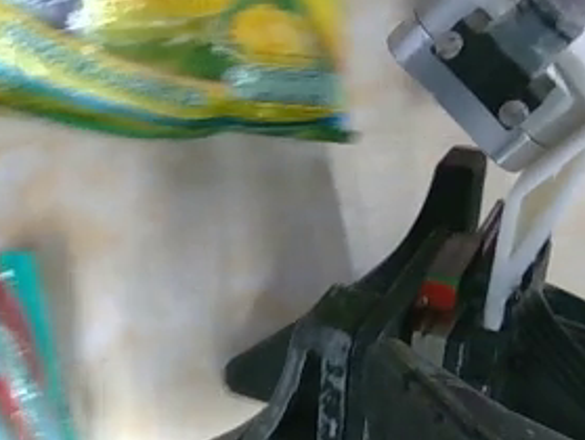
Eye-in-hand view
What's the 3D distance the surface at (347, 378) to the surface at (353, 346)? ~0.9 centimetres
which one closer to camera, the surface at (535, 116) or the surface at (202, 392)? the surface at (535, 116)
What depth would a depth sensor at the camera report for the surface at (353, 346)? ~15.8 centimetres
What's the depth of the surface at (40, 426) in this frame? ~27.1 centimetres
what depth is the surface at (181, 430) at ~30.1 centimetres
Is the surface at (347, 378) in excess of 30 centimetres from the lens? no
